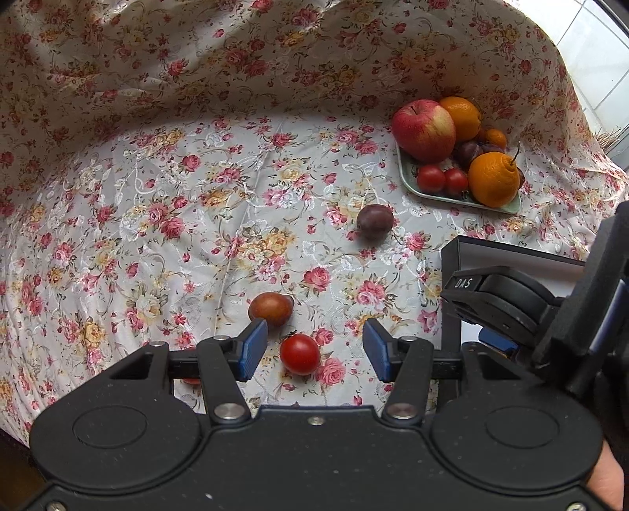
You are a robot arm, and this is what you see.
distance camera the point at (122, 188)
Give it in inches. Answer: roughly 11.5in
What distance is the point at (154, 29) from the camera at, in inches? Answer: roughly 9.5in
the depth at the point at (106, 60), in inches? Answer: roughly 9.4in
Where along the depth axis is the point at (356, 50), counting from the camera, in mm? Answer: roughly 282mm
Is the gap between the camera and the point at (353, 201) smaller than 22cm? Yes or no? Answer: no
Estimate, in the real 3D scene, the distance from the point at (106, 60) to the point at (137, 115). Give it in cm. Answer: roughly 10.4cm
